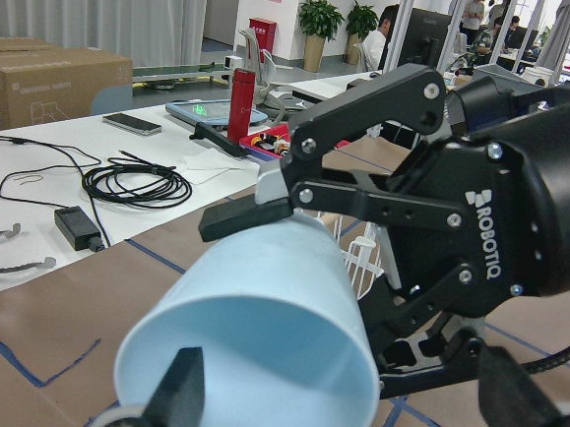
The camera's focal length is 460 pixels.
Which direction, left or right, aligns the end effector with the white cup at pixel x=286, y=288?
left
